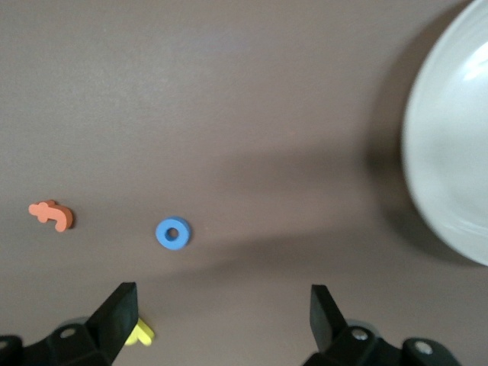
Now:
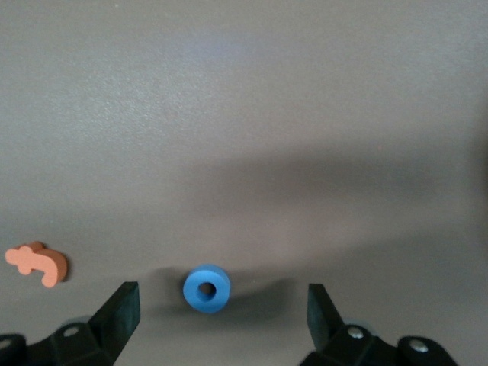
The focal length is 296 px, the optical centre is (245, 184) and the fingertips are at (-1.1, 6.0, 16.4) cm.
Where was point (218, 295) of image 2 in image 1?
[180, 237]
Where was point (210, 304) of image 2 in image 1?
[174, 243]
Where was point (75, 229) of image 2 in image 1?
[78, 191]
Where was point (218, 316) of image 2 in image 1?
[181, 253]
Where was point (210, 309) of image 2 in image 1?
[174, 246]
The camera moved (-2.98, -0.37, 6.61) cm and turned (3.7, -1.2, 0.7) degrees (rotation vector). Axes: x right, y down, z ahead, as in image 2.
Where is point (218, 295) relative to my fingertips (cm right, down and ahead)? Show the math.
Match in image 1: (180, 237)
Lens distortion: small
With the camera's turn undone = (180, 237) rotated by (-3.7, 1.2, -0.7) degrees = (186, 257)
Shift in y = 257 - 295 = -38 px
Pixels from centre = 257 - 184 = 73 px
Depth = (focal length · move down - pixels from centre · move ahead) / shift = (296 · (-0.37) - 73 · 6.61) / (-38) = (-109.52 - 482.53) / (-38) = -592.05 / (-38) = 15.6 cm
Right of the camera = (x - centre x) · depth / focal length = (218 - 245) · 15.6 / 296 = -1.4 cm
Down from the camera = (y - centre y) · depth / focal length = (295 - 184) · 15.6 / 296 = 5.8 cm
Offset = (right, down, depth) - fingertips = (-1.4, 5.8, 15.6) - (-1.1, 6.0, 16.4) = (-0.3, -0.2, -0.8) cm
Between the fingers? yes
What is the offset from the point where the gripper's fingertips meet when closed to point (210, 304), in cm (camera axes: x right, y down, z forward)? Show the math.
Match in image 1: (174, 243)
Lens distortion: small
With the camera's turn undone = (174, 243) rotated by (-3.7, 1.2, -0.7) degrees = (180, 264)
Shift in y = 264 - 304 = -40 px
Pixels from centre = 264 - 184 = 80 px
Depth = (focal length · move down - pixels from centre · move ahead) / shift = (296 · (-0.37) - 80 · 6.61) / (-40) = (-109.52 - 528.8) / (-40) = -638.32 / (-40) = 16.0 cm
Right of the camera = (x - centre x) · depth / focal length = (210 - 245) · 16.0 / 296 = -1.9 cm
Down from the camera = (y - centre y) · depth / focal length = (304 - 184) · 16.0 / 296 = 6.5 cm
Offset = (right, down, depth) - fingertips = (-1.9, 6.5, 16.0) - (-1.1, 6.0, 16.4) = (-0.8, 0.5, -0.4) cm
Between the fingers? yes
